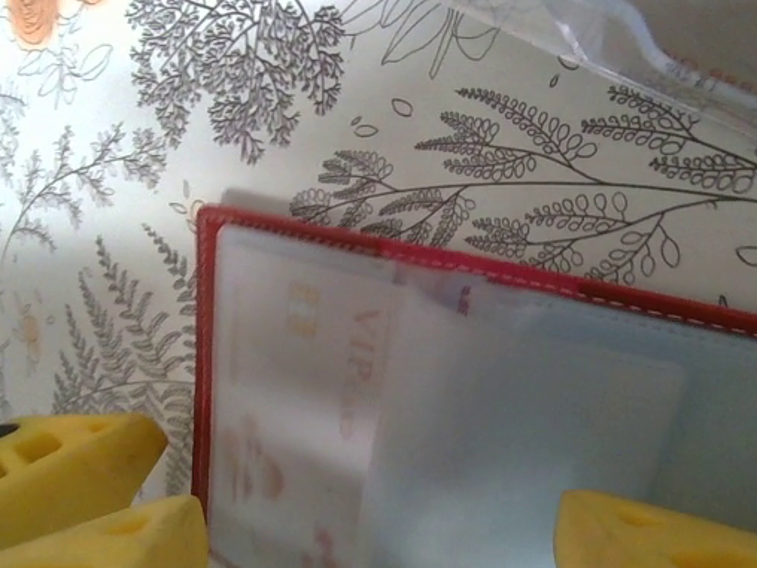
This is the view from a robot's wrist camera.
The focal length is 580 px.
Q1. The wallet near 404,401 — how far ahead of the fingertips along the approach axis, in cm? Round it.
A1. 3

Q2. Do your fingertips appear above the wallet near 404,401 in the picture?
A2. no

